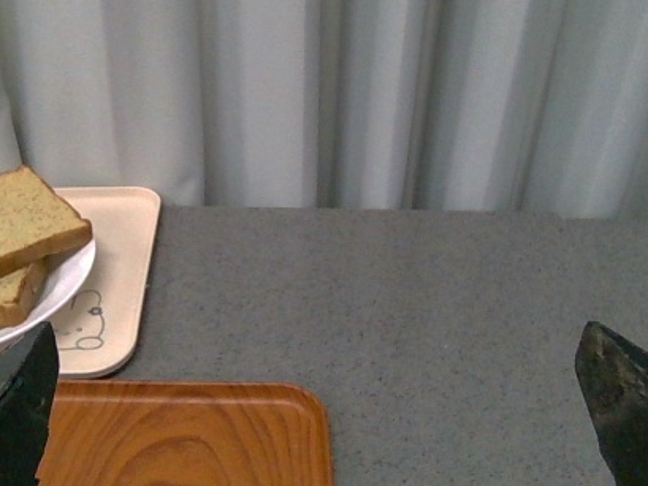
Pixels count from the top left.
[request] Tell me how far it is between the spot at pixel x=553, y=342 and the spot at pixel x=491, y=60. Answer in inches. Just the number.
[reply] 10.6
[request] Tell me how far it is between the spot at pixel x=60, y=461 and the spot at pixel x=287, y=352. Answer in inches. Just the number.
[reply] 7.2
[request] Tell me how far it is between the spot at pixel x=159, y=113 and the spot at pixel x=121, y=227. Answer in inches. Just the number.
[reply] 4.8
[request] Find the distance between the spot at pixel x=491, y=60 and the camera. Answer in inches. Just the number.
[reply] 24.3
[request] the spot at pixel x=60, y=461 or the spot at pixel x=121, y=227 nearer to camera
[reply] spot at pixel x=60, y=461
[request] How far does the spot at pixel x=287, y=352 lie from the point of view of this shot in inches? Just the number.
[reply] 19.7
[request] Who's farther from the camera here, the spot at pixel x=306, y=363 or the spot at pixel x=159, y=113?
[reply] spot at pixel x=159, y=113
